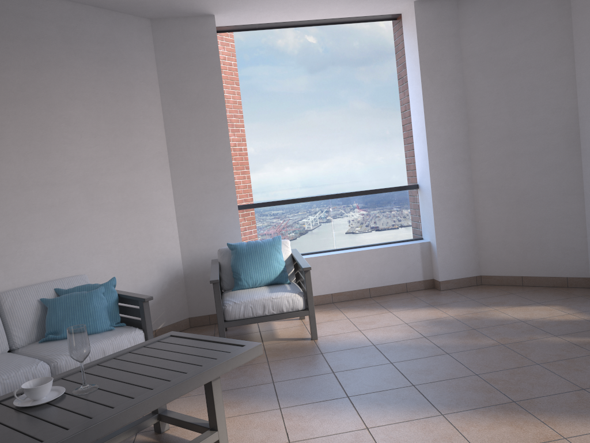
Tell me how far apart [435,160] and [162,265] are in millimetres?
2858

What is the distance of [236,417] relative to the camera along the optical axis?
9.42 feet

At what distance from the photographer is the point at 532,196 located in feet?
16.1

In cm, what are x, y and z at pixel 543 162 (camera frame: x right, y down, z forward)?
(233, -56, 481)

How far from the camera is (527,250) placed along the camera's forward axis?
499cm

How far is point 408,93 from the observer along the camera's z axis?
5.44 meters

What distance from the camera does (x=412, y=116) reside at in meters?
5.40

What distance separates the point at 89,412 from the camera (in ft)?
6.58

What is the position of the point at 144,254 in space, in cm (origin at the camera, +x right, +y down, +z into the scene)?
(-133, 29, 453)

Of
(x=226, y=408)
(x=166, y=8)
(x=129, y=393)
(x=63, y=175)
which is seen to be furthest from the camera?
(x=166, y=8)

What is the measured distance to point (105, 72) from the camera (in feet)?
14.1

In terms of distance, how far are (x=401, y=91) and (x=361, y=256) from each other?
1895mm

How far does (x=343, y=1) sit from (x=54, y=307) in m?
3.62

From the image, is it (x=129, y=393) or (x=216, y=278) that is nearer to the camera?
(x=129, y=393)

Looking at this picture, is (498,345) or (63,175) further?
(63,175)

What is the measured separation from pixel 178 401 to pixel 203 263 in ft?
6.07

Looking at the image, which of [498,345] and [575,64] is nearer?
[498,345]

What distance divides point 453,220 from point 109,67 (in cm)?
355

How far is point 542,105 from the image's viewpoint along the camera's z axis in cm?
475

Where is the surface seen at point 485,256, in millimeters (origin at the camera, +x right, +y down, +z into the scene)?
(1953, 363, 5241)

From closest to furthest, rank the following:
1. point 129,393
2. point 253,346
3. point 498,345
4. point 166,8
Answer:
point 129,393, point 253,346, point 498,345, point 166,8

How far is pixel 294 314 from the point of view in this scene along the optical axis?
13.3 ft

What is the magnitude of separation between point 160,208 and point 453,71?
3172mm
